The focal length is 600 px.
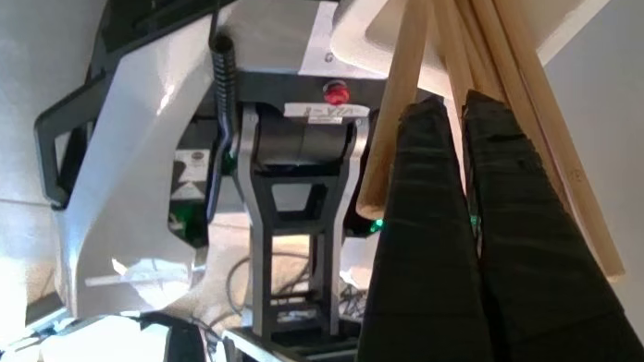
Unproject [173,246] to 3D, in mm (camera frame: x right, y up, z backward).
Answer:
(-195, -86, -852)

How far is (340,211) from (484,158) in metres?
0.725

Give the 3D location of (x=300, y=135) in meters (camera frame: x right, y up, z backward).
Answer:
(-0.025, 0.058, -0.770)

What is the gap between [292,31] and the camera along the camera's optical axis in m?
0.587

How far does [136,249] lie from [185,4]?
1.256 ft

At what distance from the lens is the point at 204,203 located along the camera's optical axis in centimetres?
85.7

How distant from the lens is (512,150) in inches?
4.31

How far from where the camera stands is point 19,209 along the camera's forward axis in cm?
111.7

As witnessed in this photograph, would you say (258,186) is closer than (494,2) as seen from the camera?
No

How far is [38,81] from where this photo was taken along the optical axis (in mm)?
907

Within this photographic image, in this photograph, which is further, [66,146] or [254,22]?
[66,146]

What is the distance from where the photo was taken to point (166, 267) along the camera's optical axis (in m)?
0.887

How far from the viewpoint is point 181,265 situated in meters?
0.891

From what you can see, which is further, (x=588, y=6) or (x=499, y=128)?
(x=588, y=6)

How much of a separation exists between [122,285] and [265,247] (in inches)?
8.90

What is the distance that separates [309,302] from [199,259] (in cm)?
16.8

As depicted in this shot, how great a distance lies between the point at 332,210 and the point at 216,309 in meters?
0.795

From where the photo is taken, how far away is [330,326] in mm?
861

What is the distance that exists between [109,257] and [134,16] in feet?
1.154

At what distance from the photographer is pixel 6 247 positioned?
1194 millimetres

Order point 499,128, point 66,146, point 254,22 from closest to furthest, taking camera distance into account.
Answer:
point 499,128 → point 254,22 → point 66,146

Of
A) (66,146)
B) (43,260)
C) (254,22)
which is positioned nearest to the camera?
(254,22)

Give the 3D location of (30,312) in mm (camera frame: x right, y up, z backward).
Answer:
(-597, -271, -1368)
